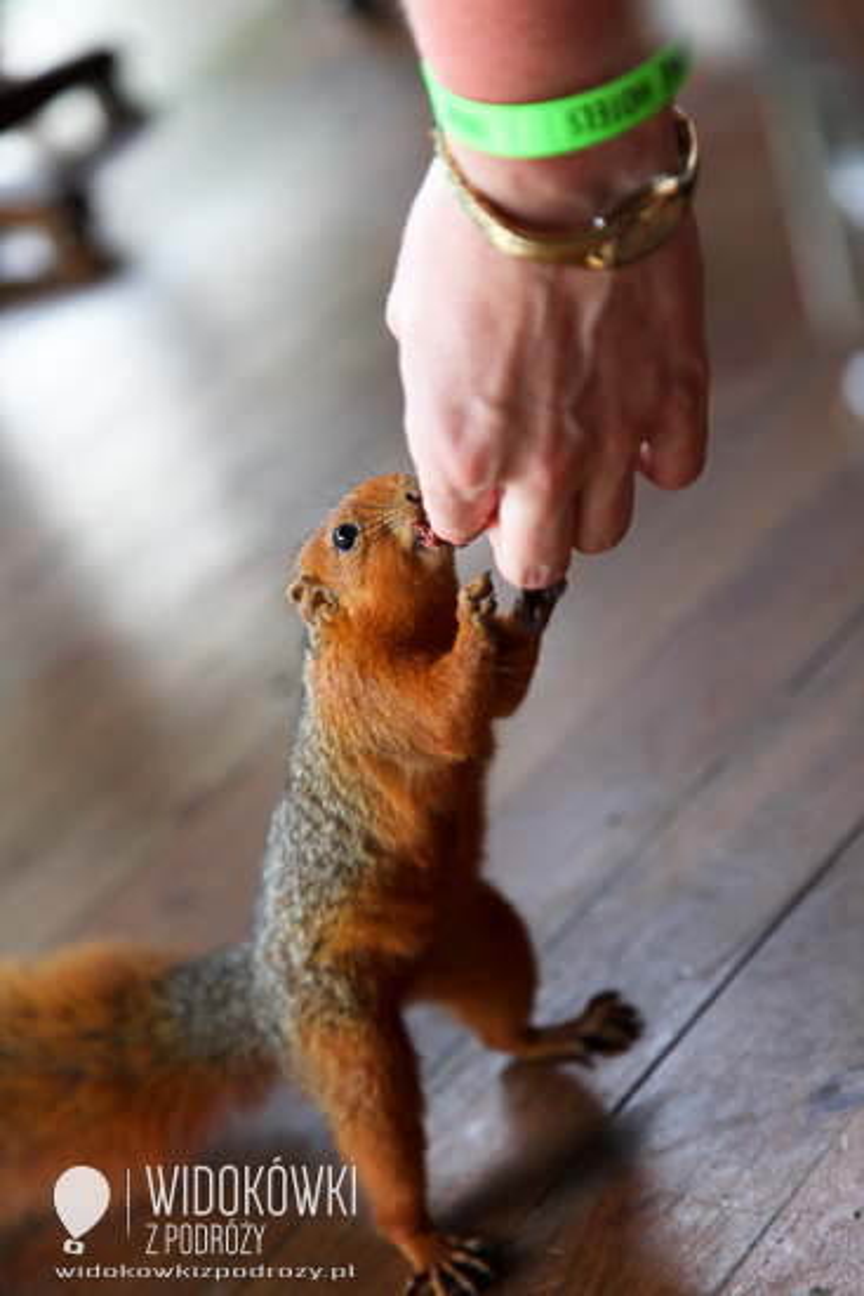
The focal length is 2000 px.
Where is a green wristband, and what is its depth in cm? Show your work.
Location: (561, 114)
Edge pixels: (443, 130), (679, 88)
Size in pixels = √((679 − 443)² + (130 − 88)²) = 240 px
Actual size ≈ 6.2 cm
Distance from the camera = focal length × actual size / size in pixels = 2000 × 6.2 / 240 = 51.7 cm
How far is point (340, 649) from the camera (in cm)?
75.3
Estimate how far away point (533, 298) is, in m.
0.53
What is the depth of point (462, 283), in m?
0.54
